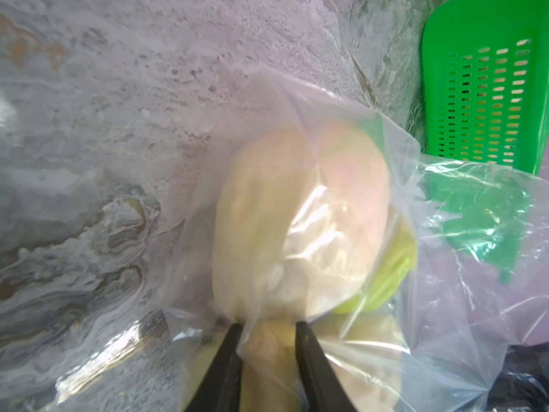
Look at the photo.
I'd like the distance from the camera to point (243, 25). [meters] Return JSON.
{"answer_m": 0.115}
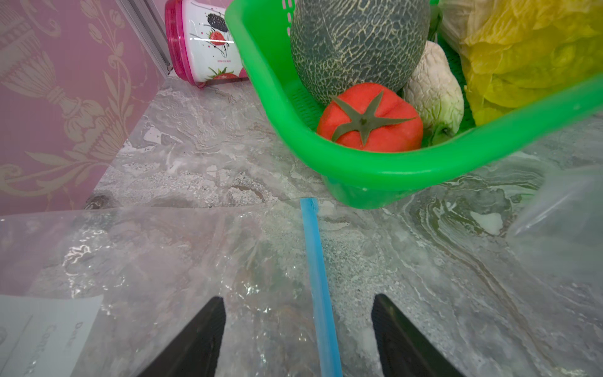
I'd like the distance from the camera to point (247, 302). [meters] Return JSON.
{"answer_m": 0.153}
